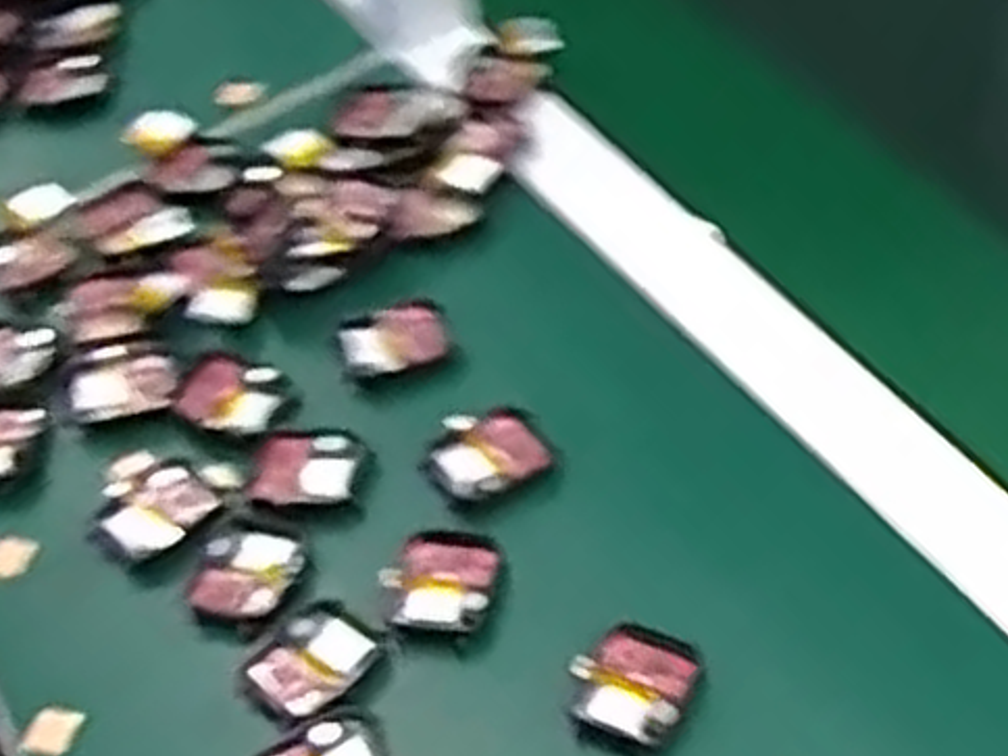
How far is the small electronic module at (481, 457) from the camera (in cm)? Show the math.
Edges: (432, 480), (537, 427)
Actual size ≈ 4.5 cm
Size in pixels = √((537 − 432)² + (480 − 427)²) = 118 px
Focal length ≈ 1500 px
Depth = focal length × actual size ÷ size in pixels = 1500 × 4.5 ÷ 118 = 57.2 cm
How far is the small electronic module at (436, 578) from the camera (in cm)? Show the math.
Edges: (382, 585), (502, 585)
Actual size ≈ 4.3 cm
Size in pixels = 502 − 382 = 120 px
Depth = focal length × actual size ÷ size in pixels = 1500 × 4.3 ÷ 120 = 53.8 cm
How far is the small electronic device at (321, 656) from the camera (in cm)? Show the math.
Edges: (264, 714), (358, 620)
Actual size ≈ 4.6 cm
Size in pixels = √((358 − 264)² + (714 − 620)²) = 133 px
Depth = focal length × actual size ÷ size in pixels = 1500 × 4.6 ÷ 133 = 51.9 cm
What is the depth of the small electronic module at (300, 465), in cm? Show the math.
Edges: (251, 470), (362, 470)
Actual size ≈ 4.3 cm
Size in pixels = 362 − 251 = 111 px
Depth = focal length × actual size ÷ size in pixels = 1500 × 4.3 ÷ 111 = 58.1 cm
